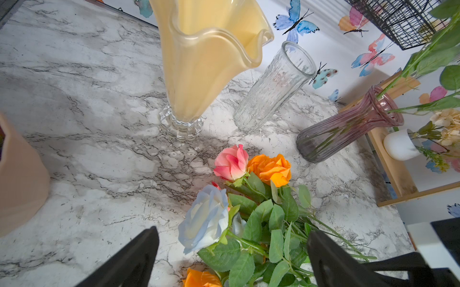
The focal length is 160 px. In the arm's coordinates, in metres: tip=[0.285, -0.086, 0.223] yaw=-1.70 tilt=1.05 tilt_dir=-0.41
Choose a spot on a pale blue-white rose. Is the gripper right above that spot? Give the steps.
Pale blue-white rose: pixel (205, 222)
Spot straight below the gripper: (191, 240)
Gap right in the image ~ 0.011 m
Gap up in the image ~ 0.017 m
Image right, in the arm's axes = (cos(yaw), sin(yaw)) = (cos(-1.70), sin(-1.70)) = (-0.129, -0.992)
Image up, in the arm's axes = (-sin(yaw), cos(yaw)) = (0.992, -0.129)
Move = gap right * image right + gap up * image up = 0.011 * (-0.129, -0.992) + 0.017 * (0.992, -0.129) = (0.015, -0.013) m
New position = tip + move = (0.285, -0.086) + (0.015, -0.013) = (0.300, -0.099) m
Distance to move = sqrt(0.015**2 + (-0.013)**2) = 0.01985 m
Lined up (within 0.02 m)? 0.01985 < 0.02, so yes
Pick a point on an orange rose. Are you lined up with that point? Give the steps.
Orange rose: pixel (194, 275)
Spot straight below the gripper: (191, 240)
Gap right in the image ~ 0.025 m
Gap up in the image ~ -0.038 m
Image right, in the arm's axes = (cos(yaw), sin(yaw)) = (cos(-1.70), sin(-1.70)) = (-0.129, -0.992)
Image up, in the arm's axes = (-sin(yaw), cos(yaw)) = (0.992, -0.129)
Move = gap right * image right + gap up * image up = 0.025 * (-0.129, -0.992) + (-0.038) * (0.992, -0.129) = (-0.041, -0.020) m
New position = tip + move = (0.285, -0.086) + (-0.041, -0.020) = (0.244, -0.106) m
Distance to move = sqrt((-0.041)**2 + (-0.020)**2) = 0.046 m
Lined up (within 0.02 m)? 0.046 >= 0.02, so no
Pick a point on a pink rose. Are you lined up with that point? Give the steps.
Pink rose: pixel (232, 158)
Spot straight below the gripper: (191, 240)
Gap right in the image ~ 0.056 m
Gap up in the image ~ 0.109 m
Image right, in the arm's axes = (cos(yaw), sin(yaw)) = (cos(-1.70), sin(-1.70)) = (-0.129, -0.992)
Image up, in the arm's axes = (-sin(yaw), cos(yaw)) = (0.992, -0.129)
Move = gap right * image right + gap up * image up = 0.056 * (-0.129, -0.992) + 0.109 * (0.992, -0.129) = (0.101, -0.070) m
New position = tip + move = (0.285, -0.086) + (0.101, -0.070) = (0.386, -0.156) m
Distance to move = sqrt(0.101**2 + (-0.070)**2) = 0.123 m
Lined up (within 0.02 m)? 0.123 >= 0.02, so no
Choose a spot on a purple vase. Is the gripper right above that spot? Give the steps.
Purple vase: pixel (323, 139)
Spot straight below the gripper: (191, 240)
Gap right in the image ~ 0.313 m
Gap up in the image ~ 0.213 m
Image right, in the arm's axes = (cos(yaw), sin(yaw)) = (cos(-1.70), sin(-1.70)) = (-0.129, -0.992)
Image up, in the arm's axes = (-sin(yaw), cos(yaw)) = (0.992, -0.129)
Move = gap right * image right + gap up * image up = 0.313 * (-0.129, -0.992) + 0.213 * (0.992, -0.129) = (0.171, -0.338) m
New position = tip + move = (0.285, -0.086) + (0.171, -0.338) = (0.456, -0.424) m
Distance to move = sqrt(0.171**2 + (-0.338)**2) = 0.379 m
Lined up (within 0.02 m)? 0.379 >= 0.02, so no
